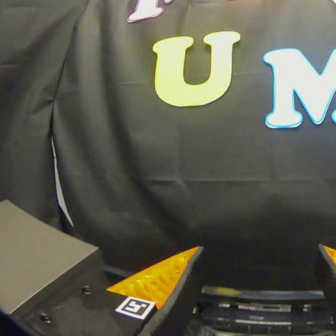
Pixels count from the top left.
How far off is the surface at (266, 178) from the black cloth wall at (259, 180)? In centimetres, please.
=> Roughly 2.6 centimetres
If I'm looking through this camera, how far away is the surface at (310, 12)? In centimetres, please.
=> Roughly 50.8 centimetres
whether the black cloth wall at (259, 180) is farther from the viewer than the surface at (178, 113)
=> No
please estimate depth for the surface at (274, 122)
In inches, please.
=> Roughly 24.4 inches
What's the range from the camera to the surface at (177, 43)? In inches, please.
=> Roughly 29.7 inches
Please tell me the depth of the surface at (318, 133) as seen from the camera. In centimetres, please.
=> Roughly 55.3 centimetres
